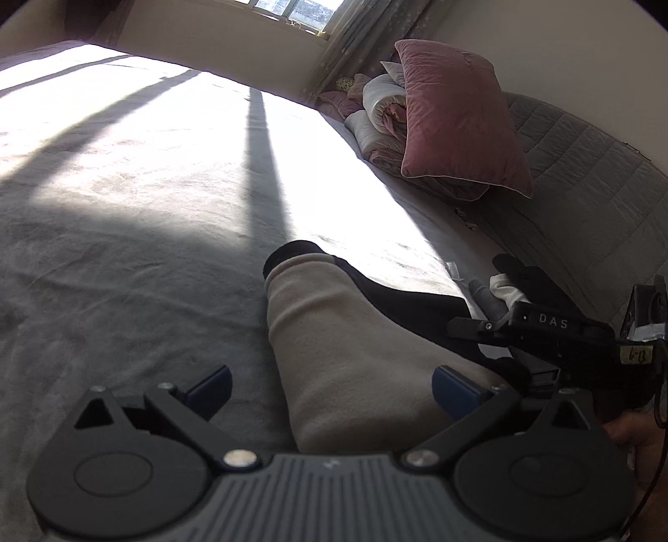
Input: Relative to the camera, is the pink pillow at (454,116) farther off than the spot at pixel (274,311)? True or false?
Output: true
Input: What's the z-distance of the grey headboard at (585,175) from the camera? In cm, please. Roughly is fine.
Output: about 74 cm
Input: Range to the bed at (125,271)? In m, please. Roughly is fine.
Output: about 0.19 m
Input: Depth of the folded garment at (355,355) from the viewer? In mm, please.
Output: about 169 mm
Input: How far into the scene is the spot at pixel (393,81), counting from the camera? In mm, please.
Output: about 1011 mm
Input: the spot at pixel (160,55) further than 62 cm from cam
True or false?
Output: true
